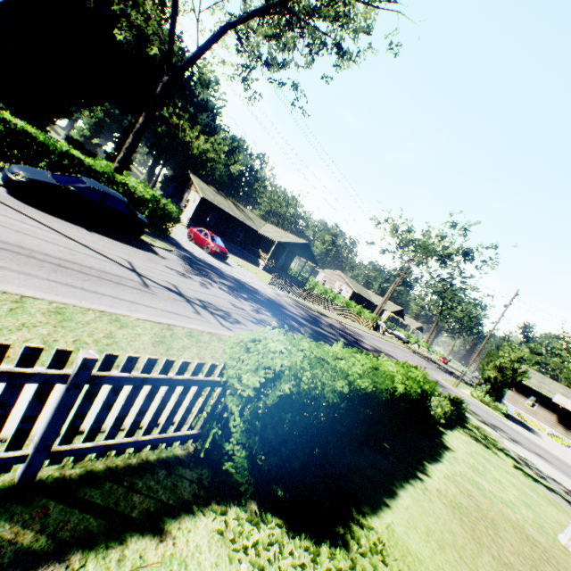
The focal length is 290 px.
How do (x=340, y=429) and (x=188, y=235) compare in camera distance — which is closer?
(x=340, y=429)

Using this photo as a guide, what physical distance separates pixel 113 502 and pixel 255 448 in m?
1.44

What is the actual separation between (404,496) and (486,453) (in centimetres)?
923

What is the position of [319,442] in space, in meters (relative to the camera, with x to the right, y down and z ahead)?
(0.54, 2.45, 4.45)

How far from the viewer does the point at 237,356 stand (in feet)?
12.0

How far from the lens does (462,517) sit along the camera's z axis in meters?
5.92

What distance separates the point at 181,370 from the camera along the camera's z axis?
316 centimetres

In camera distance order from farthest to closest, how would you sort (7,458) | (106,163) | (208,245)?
(106,163), (208,245), (7,458)

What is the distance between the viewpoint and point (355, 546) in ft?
12.3

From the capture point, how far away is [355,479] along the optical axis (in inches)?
203

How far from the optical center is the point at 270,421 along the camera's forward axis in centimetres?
330

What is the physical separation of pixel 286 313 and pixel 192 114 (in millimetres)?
77005

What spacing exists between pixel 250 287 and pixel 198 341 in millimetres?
12469

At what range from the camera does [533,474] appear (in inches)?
506

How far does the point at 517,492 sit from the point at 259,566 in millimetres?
11004

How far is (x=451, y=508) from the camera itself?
19.8ft

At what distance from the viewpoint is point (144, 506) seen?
9.28 ft

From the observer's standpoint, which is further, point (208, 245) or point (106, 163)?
point (106, 163)

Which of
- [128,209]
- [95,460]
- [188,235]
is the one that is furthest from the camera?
[188,235]

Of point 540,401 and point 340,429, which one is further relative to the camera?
point 540,401

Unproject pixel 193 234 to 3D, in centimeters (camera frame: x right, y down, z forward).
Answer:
(-819, -455, 2533)

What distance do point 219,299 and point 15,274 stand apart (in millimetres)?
7005

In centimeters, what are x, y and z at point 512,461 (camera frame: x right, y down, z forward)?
(1032, 801, 1298)
